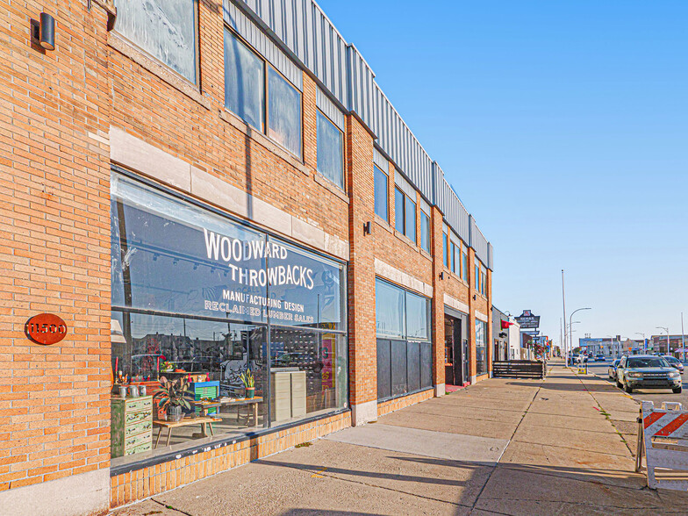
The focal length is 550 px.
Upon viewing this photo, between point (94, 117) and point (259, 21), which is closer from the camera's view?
point (94, 117)

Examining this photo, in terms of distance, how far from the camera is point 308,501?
21.7 feet

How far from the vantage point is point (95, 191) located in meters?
6.06

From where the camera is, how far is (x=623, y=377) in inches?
1011

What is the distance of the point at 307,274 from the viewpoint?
10.9 meters

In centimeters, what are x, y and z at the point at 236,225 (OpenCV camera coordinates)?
(-169, -52, 869)

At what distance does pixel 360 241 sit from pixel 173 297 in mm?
6375

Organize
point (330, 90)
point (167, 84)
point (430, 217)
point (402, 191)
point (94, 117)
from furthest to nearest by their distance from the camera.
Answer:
1. point (430, 217)
2. point (402, 191)
3. point (330, 90)
4. point (167, 84)
5. point (94, 117)

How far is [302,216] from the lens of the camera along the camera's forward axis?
1063 centimetres

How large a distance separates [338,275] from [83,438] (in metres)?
7.31

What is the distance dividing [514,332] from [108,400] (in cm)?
6255

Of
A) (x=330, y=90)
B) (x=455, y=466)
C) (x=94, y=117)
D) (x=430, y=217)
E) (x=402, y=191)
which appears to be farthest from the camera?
(x=430, y=217)

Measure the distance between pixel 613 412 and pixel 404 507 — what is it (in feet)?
39.9

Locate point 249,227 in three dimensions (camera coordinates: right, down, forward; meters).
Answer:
(-1.54, -0.49, 9.02)

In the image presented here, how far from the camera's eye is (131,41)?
704 cm

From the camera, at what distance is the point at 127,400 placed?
670cm

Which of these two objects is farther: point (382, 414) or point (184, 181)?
point (382, 414)

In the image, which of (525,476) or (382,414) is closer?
(525,476)

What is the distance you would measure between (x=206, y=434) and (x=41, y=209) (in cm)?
395

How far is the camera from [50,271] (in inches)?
218

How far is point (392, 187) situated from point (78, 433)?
474 inches

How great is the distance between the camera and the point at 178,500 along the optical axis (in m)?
6.50

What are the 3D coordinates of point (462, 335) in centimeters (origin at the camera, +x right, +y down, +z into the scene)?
(547, 360, 2567)
